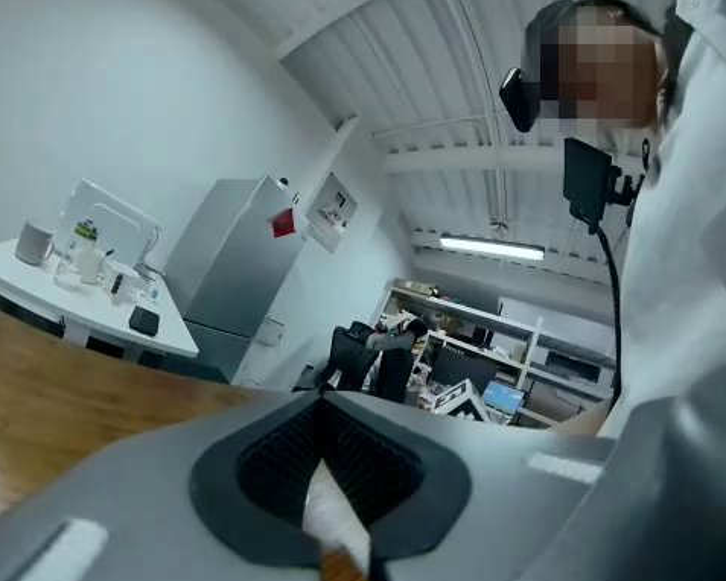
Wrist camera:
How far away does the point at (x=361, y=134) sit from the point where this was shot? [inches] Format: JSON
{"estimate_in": 83.1}
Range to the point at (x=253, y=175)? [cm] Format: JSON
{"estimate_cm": 151.1}
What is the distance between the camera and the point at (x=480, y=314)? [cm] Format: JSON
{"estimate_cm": 281.2}
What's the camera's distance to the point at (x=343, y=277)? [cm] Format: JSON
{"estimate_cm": 238.8}
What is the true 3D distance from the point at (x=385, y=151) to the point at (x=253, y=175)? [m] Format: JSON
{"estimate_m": 1.649}
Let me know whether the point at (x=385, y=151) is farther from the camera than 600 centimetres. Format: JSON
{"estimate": false}
